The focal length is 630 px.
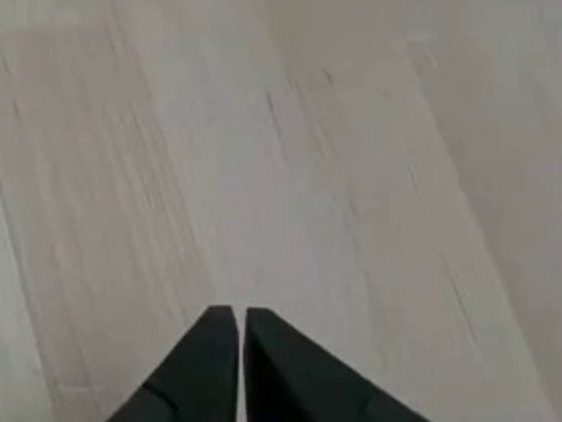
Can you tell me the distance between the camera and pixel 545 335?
209mm

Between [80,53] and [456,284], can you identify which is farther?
[456,284]

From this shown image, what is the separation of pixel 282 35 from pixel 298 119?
1.14 inches

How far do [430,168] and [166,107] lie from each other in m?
0.09

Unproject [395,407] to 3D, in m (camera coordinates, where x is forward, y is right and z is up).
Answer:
(0.073, 0.013, -0.022)

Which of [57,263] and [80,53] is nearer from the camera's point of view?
[57,263]

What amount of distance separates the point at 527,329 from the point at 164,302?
116 millimetres

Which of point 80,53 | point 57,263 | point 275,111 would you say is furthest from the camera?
point 275,111

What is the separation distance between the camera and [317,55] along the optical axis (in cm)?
20.6

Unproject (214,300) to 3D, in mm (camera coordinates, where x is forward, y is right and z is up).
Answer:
(164, -18, -23)

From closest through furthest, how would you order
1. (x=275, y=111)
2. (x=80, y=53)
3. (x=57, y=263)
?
(x=57, y=263), (x=80, y=53), (x=275, y=111)

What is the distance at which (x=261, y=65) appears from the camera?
0.20 meters

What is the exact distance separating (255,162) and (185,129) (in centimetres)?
2.2

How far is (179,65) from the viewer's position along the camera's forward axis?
18.3cm

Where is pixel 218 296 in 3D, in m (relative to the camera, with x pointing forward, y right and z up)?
(0.165, -0.017, -0.022)

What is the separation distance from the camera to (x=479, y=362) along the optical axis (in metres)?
0.20

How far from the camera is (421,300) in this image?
0.19m

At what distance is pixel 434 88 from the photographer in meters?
0.22

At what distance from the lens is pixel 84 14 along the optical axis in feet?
0.57

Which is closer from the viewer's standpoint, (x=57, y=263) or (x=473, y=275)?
(x=57, y=263)

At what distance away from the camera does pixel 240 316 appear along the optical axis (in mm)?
166

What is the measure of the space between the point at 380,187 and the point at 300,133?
30mm

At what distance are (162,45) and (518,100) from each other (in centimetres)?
13.0
